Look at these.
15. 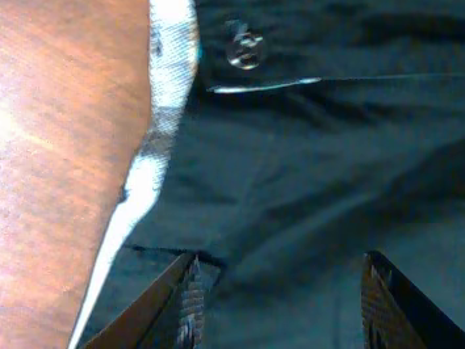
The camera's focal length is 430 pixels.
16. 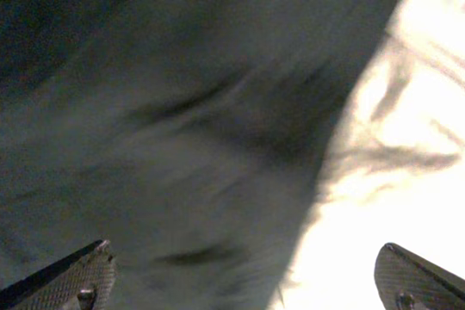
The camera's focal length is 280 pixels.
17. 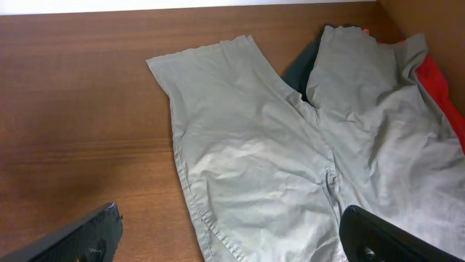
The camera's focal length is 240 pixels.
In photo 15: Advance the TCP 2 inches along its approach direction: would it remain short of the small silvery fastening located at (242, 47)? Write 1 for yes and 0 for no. 1
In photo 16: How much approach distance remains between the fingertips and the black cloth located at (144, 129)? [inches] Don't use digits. six inches
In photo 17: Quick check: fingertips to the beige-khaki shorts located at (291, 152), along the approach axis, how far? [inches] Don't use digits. eleven inches
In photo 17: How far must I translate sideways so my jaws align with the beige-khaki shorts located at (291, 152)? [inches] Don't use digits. four inches right
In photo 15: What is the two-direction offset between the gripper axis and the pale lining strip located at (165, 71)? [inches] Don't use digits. two inches left; zero inches up
